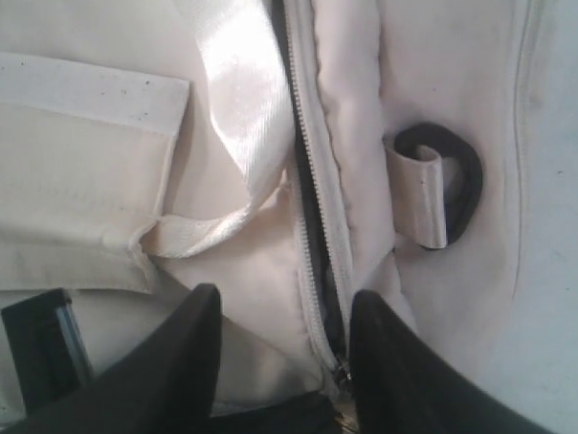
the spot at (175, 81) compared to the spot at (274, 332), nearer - the spot at (274, 332)
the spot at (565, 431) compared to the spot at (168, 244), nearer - the spot at (168, 244)
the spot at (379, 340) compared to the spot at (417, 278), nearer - the spot at (379, 340)
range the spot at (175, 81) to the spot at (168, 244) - 79 mm
